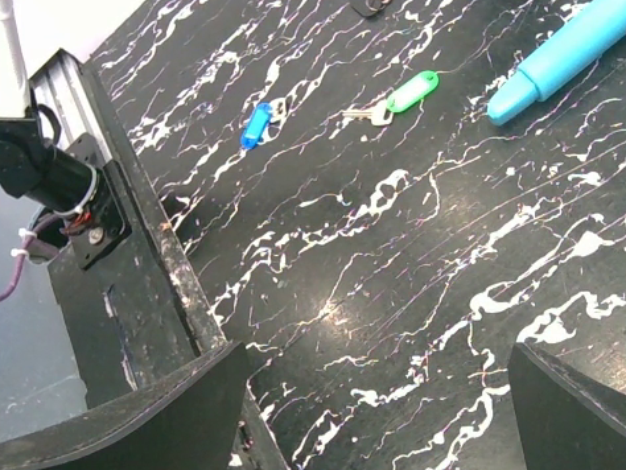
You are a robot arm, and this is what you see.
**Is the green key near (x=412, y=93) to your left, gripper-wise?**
No.

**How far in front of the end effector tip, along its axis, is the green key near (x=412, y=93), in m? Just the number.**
0.323

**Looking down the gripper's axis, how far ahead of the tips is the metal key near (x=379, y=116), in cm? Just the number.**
31.8

